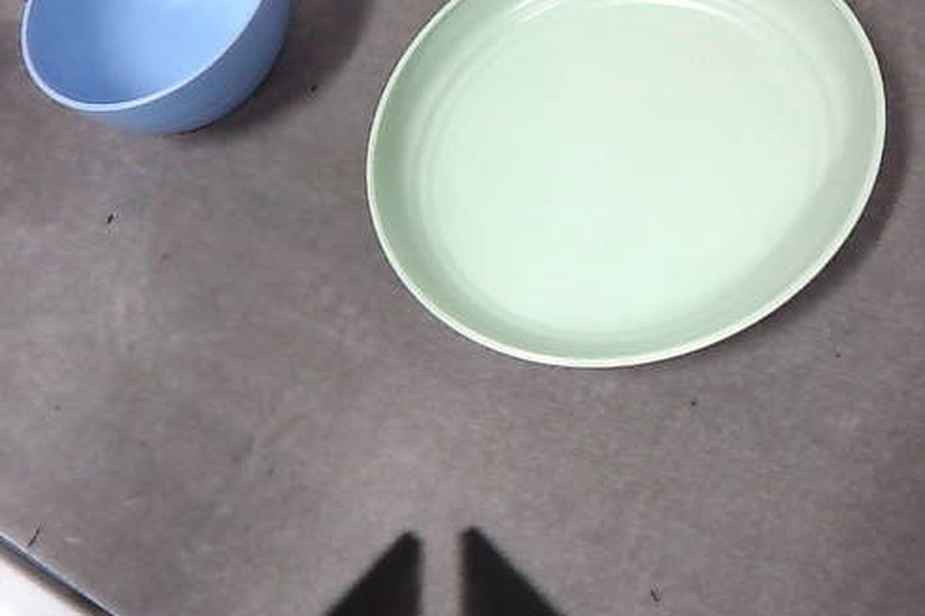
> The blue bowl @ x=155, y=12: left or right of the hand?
Left.
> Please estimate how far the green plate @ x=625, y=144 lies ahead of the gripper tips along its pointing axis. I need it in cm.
26.2 centimetres.
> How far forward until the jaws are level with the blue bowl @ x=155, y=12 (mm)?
383 millimetres.
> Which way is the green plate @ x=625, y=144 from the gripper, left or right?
Right.
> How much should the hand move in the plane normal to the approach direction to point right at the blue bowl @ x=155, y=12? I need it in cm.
Left 14.9 centimetres, then up 7.7 centimetres.
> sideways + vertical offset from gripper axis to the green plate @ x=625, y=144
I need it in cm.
Right 7.9 centimetres, then up 2.5 centimetres.
